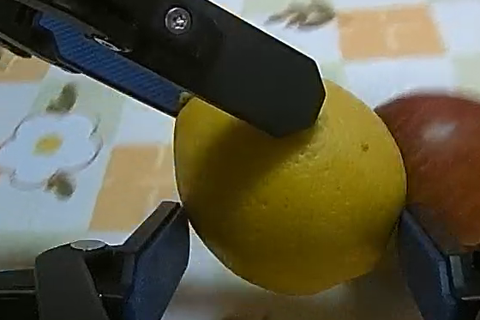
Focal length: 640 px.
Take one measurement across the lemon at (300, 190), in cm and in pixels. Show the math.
Real span: about 5.1 cm
Edge pixels: (183, 205), (404, 177)
Apparent span = sqrt((404 - 183)^2 + (205 - 177)^2) = 223 px
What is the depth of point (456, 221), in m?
0.176
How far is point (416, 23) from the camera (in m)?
0.359
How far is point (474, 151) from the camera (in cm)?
18.1
